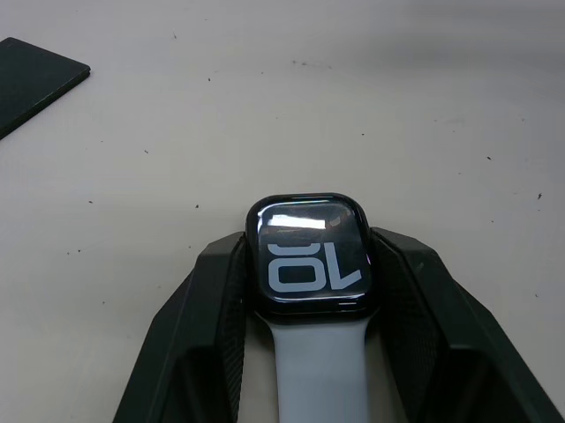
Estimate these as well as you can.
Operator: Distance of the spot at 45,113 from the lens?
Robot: 148 mm
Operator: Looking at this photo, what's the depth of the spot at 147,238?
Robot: 110 mm
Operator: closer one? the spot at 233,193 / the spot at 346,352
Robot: The spot at 346,352
